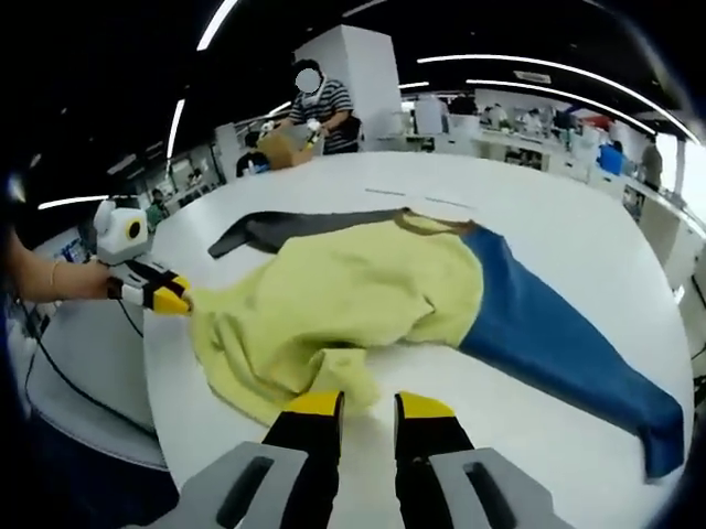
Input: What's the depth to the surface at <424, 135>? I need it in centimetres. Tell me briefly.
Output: From where the picture was taken, the surface at <424, 135> is about 204.9 centimetres away.
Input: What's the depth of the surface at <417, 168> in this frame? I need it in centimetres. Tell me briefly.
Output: From where the picture was taken, the surface at <417, 168> is about 67.6 centimetres away.
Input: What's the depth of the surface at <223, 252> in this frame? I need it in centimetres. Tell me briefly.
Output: From the viewpoint of this photo, the surface at <223, 252> is 39.8 centimetres away.
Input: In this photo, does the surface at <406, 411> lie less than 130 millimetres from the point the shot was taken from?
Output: yes
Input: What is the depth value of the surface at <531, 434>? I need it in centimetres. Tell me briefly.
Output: In this image, the depth of the surface at <531, 434> is roughly 10.2 centimetres.
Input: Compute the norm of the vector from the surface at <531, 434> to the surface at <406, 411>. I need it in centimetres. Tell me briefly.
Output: Measured point to point, the surface at <531, 434> and the surface at <406, 411> are 10.7 centimetres apart.
